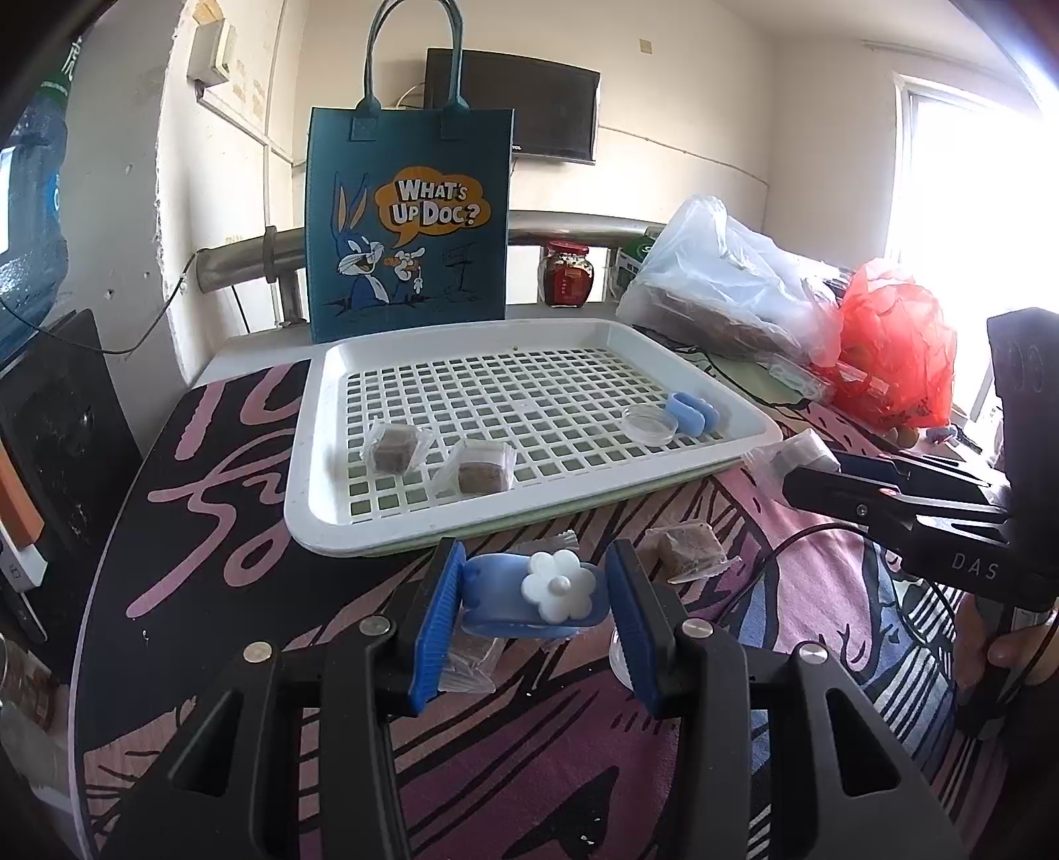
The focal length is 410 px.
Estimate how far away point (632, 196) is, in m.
1.662
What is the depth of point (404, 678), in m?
0.066
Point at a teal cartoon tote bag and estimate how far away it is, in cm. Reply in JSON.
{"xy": [406, 198], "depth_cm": 41.0}
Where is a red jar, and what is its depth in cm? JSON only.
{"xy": [564, 273], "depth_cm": 57.3}
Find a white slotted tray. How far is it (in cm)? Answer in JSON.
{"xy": [546, 386], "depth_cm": 33.6}
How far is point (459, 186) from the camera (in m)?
0.423
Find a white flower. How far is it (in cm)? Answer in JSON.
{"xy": [556, 583], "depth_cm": 10.4}
